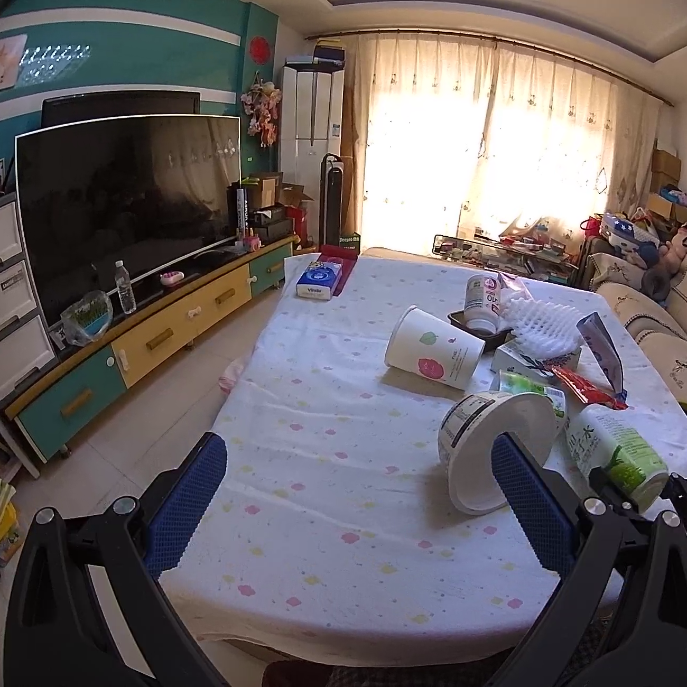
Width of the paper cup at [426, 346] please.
Approx. 0.059 m.
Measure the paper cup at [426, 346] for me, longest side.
Approx. 0.086 m.
